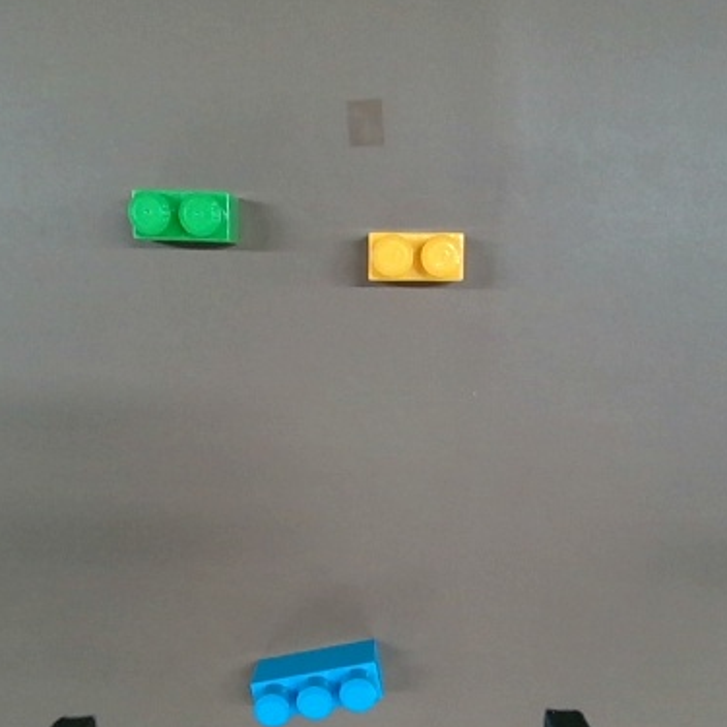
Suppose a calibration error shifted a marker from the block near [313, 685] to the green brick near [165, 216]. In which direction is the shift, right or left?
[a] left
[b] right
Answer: a
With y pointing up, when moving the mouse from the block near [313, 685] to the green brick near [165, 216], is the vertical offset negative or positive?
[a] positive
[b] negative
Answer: a
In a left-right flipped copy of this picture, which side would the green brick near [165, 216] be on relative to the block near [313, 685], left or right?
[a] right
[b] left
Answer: a
